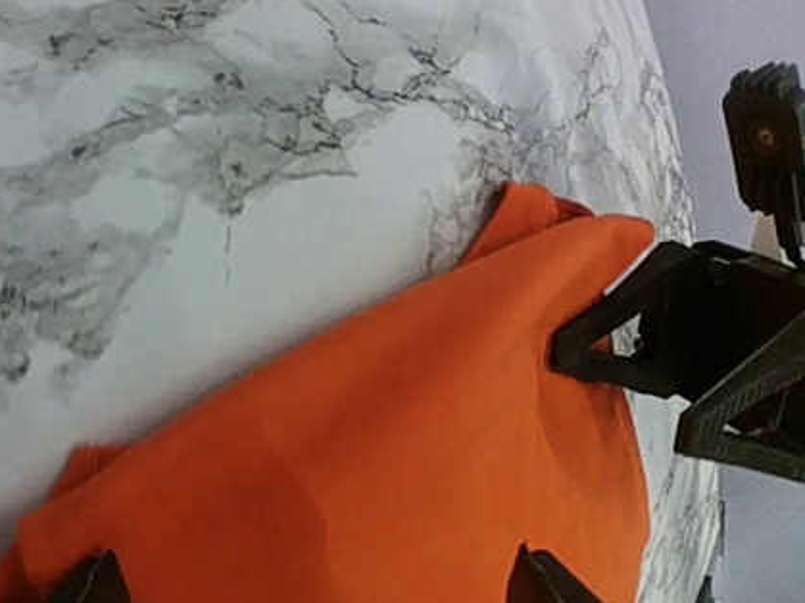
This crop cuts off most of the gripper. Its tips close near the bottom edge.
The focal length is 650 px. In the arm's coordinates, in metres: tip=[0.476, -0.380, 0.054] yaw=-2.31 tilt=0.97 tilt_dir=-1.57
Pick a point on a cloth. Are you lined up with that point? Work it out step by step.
Cloth: pixel (319, 530)
Spot straight below the gripper: (207, 555)
Gap right in the image ~ 0.027 m
Gap up in the image ~ 0.000 m
Image right, in the arm's axes = (cos(yaw), sin(yaw)) = (cos(-2.31), sin(-2.31)) = (-0.674, -0.739)
Image up, in the arm's axes = (-sin(yaw), cos(yaw)) = (0.739, -0.674)
Move = gap right * image right + gap up * image up = 0.027 * (-0.674, -0.739) + 0.000 * (0.739, -0.674) = (-0.018, -0.020) m
New position = tip + move = (0.476, -0.380) + (-0.018, -0.020) = (0.458, -0.400) m
Distance to move = sqrt((-0.018)**2 + (-0.020)**2) = 0.027 m
Lined up (within 0.02 m)? 0.027 >= 0.02, so no
